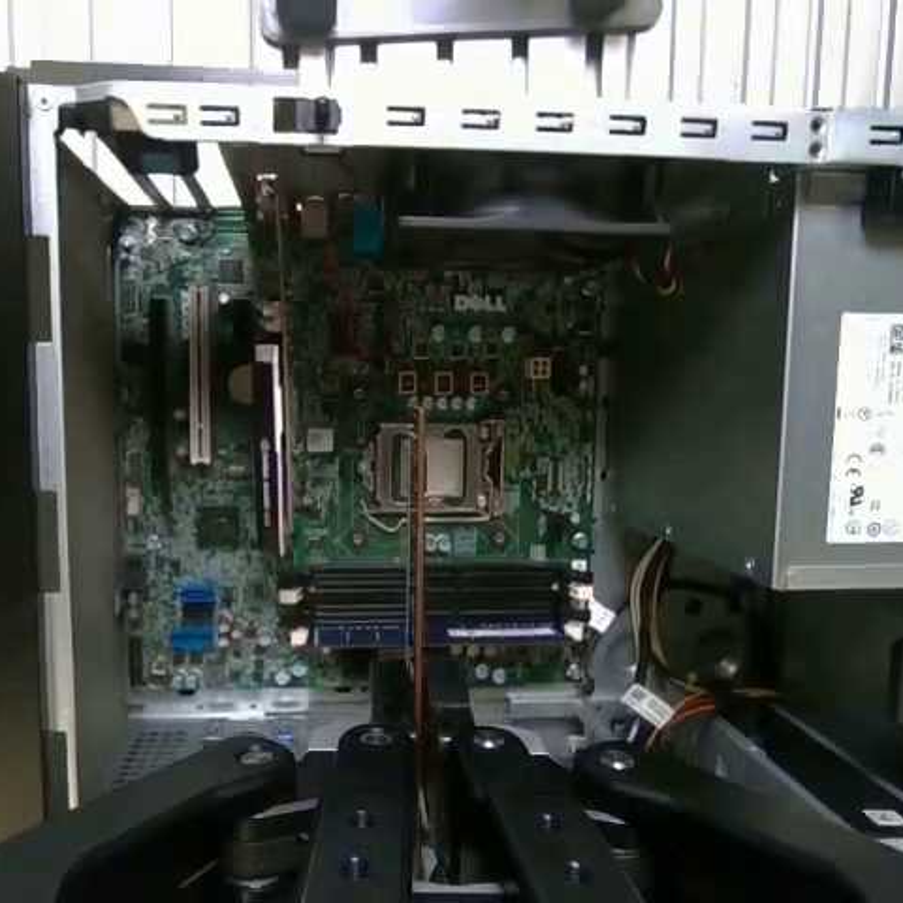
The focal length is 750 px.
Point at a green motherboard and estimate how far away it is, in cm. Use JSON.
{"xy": [480, 348], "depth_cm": 38.2}
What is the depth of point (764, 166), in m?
0.227
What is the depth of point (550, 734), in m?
0.413
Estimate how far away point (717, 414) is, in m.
0.289
